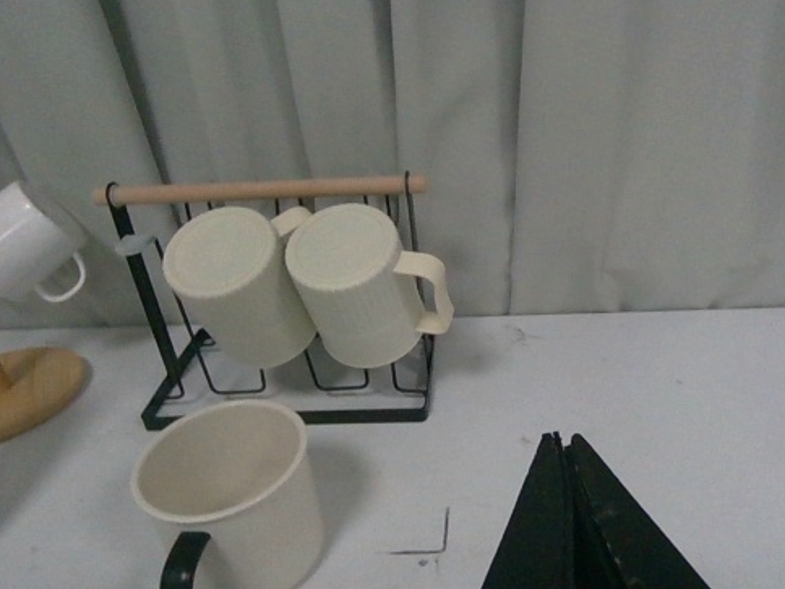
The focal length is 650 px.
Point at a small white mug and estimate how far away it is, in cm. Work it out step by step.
Pixel: (20, 236)
Edges: (25, 184), (25, 296)
Size in pixels = 296 - 184 = 112 px
Actual size ≈ 8.4 cm
Depth = focal length * actual size / size in pixels = 650 * 8.4 / 112 = 48.8 cm
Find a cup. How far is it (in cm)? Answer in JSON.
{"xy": [221, 481], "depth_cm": 40.8}
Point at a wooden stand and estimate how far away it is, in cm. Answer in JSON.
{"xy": [17, 390], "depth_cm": 53.5}
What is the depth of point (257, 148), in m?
0.510
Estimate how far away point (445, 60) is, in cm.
46.9
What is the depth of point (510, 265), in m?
0.583
